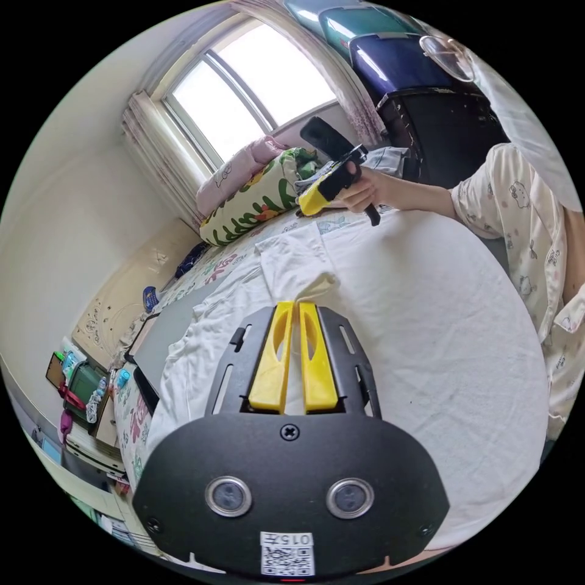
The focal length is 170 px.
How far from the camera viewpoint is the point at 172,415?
0.944 feet

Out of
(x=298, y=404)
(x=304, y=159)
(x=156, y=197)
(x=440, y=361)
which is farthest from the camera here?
(x=156, y=197)

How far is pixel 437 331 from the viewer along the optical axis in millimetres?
166

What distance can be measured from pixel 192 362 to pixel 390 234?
22.77 inches

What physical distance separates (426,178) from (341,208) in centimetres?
37.0

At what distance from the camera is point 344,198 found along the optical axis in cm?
25.8

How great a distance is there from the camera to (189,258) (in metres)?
2.03

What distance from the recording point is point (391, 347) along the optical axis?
0.624 ft

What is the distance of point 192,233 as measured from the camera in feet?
8.13

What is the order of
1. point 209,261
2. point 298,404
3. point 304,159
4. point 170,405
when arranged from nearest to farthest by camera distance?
point 298,404, point 170,405, point 304,159, point 209,261

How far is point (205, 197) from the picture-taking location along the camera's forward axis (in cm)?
133.8

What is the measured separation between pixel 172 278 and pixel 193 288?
63.18 inches

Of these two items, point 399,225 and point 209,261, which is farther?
point 209,261

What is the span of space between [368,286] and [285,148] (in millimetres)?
1505

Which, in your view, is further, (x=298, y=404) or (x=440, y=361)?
(x=298, y=404)

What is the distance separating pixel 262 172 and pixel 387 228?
105.8 centimetres

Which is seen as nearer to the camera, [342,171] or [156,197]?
[342,171]

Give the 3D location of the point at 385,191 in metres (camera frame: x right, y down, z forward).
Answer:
(0.187, -0.218, 0.283)

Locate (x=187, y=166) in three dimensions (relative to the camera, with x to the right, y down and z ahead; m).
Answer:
(-1.328, -1.627, 1.481)

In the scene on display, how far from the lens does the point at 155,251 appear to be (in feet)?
6.47

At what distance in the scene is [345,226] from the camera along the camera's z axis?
0.45 m

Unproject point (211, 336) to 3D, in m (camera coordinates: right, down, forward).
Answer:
(-0.227, 0.106, 0.429)

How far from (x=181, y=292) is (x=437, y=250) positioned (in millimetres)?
1535
